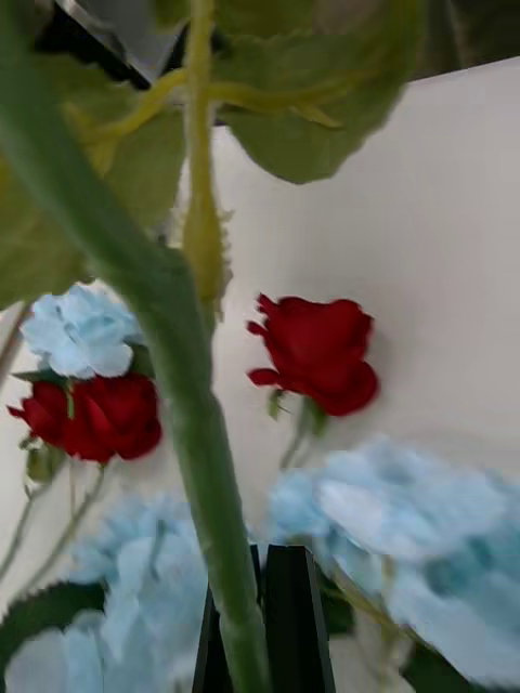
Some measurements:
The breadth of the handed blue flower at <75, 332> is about 9.4 centimeters.
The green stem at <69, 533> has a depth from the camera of 44.3 centimeters.
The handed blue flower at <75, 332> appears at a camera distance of 39.6 centimeters.
